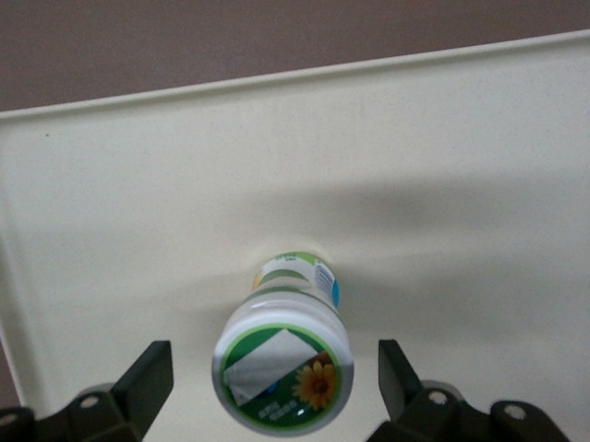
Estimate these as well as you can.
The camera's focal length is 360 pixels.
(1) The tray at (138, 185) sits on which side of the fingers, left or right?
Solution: left
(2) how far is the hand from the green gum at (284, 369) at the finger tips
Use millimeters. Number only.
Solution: 34
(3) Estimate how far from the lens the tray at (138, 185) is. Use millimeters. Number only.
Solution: 211
